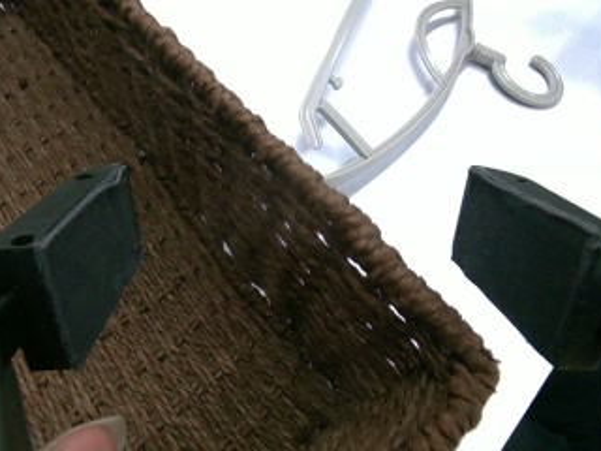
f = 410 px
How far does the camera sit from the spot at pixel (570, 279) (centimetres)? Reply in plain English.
Around 7.6 cm.

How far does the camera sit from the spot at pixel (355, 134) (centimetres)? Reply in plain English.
Around 29.1 cm.

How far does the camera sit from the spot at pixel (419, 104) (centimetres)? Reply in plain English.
Around 32.0 cm.

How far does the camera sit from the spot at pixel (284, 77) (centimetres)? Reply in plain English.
Around 30.9 cm.

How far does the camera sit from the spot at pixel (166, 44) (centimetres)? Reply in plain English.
Around 14.1 cm.

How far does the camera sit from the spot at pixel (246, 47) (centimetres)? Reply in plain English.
Around 31.8 cm.

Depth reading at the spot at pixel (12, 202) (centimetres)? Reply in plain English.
About 21.9 cm from the camera.

